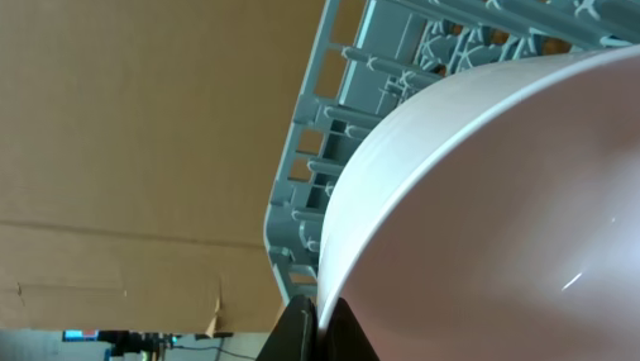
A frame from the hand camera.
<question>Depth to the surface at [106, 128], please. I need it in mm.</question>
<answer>442mm</answer>
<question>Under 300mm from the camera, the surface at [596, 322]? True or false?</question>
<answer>True</answer>
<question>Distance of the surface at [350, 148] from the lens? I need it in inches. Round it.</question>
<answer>17in</answer>
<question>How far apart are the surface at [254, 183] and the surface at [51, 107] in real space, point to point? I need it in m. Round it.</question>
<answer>0.23m</answer>
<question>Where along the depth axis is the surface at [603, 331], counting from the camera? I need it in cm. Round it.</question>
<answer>14cm</answer>
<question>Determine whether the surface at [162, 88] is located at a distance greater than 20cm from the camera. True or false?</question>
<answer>True</answer>
